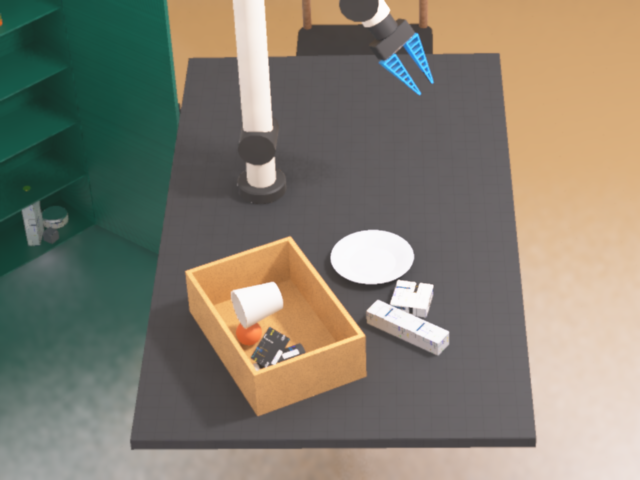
> please estimate depth for the ball at [249, 334]
Report lengths in feet. Leave out the unit.
12.5
> Could you estimate how far the cup at [256, 303] is from the camera (feet)? Leave out the unit.
12.4
> Work out how far the card at [270, 348] is from the camera's viewpoint. Report lengths in feet. Leave out the unit.
12.3
> The point at [156, 74] vs the point at [459, 187], which is nearer the lens?
point at [459, 187]
> Which is at a greater distance from the camera, the point at [304, 451] or the plate at [372, 257]?
point at [304, 451]
> which is nearer, the point at [587, 419] or the point at [255, 378]
point at [255, 378]
